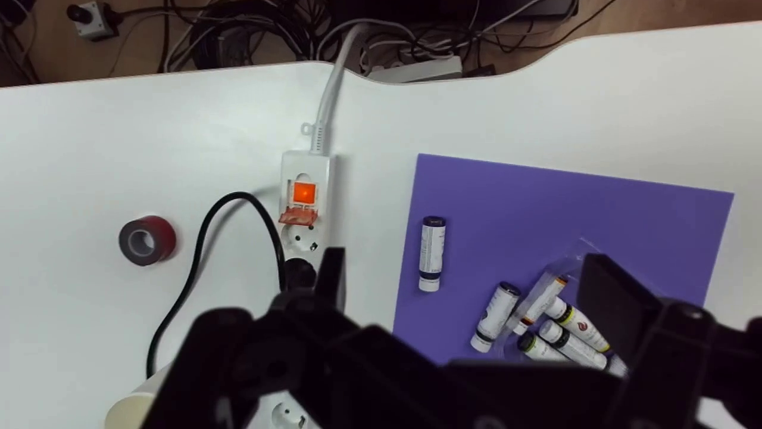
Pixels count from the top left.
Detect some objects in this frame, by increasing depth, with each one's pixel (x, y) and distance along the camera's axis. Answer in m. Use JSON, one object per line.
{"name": "white power adapter", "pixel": [305, 205], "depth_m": 0.441}
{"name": "white marker tube", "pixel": [549, 286], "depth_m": 0.449}
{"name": "white marker tube", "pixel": [433, 230], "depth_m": 0.449}
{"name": "clear plastic bag", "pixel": [560, 277], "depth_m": 0.450}
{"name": "white marker tube", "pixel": [503, 300], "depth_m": 0.457}
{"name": "white marker tube", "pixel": [578, 351], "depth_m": 0.462}
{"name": "purple sheet", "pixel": [506, 222], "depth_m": 0.464}
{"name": "white marker tube", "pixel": [534, 347], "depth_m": 0.466}
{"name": "red tape roll", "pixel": [148, 240], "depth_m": 0.483}
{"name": "black power cable", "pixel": [191, 279], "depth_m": 0.493}
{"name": "white power strip", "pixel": [451, 67], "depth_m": 1.039}
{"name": "black cable bundle", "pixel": [298, 30], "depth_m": 1.099}

